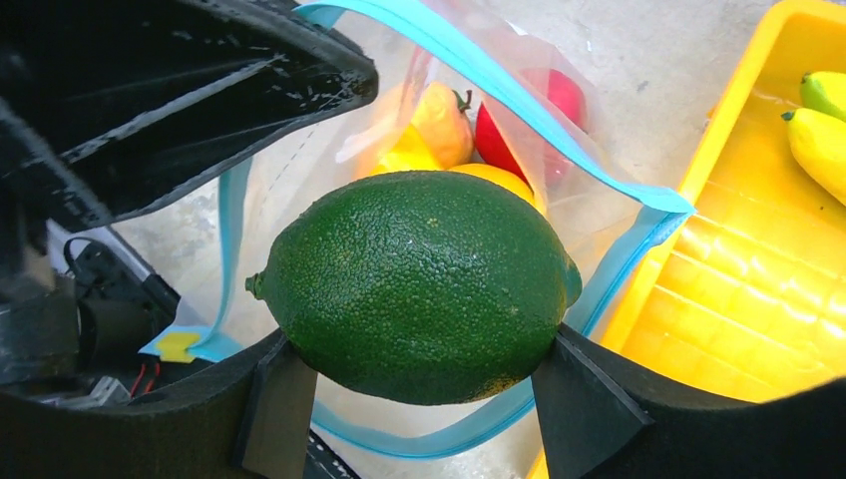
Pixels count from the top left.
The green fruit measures six centimetres across.
